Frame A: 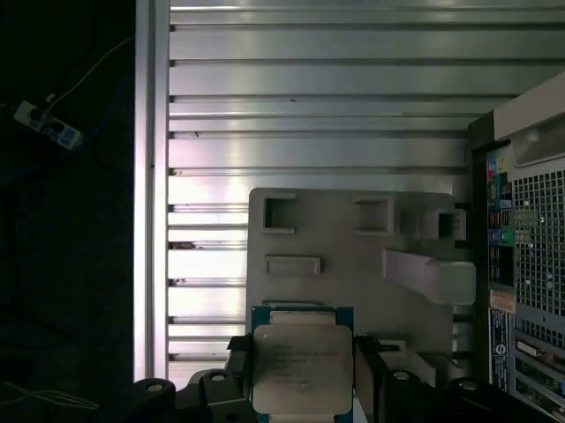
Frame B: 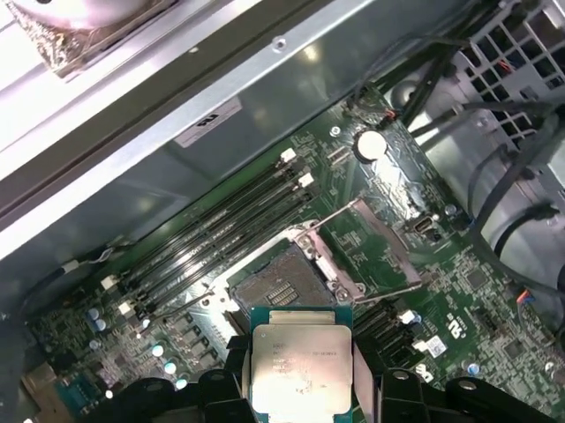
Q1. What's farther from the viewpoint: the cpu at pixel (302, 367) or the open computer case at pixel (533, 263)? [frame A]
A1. the open computer case

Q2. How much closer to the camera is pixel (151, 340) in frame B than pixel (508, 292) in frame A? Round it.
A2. 3 inches

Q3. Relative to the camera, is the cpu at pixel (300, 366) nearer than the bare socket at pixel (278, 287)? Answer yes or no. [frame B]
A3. yes

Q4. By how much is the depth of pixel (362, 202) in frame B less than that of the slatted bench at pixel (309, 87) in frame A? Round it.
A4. 5 inches

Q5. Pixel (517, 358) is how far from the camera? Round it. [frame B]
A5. around 10 inches

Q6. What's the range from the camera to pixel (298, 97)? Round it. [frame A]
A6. around 15 inches

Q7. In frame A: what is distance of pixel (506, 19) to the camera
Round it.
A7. around 15 inches

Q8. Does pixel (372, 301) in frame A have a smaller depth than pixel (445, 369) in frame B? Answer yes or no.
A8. no

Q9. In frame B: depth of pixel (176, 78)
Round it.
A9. around 4 inches

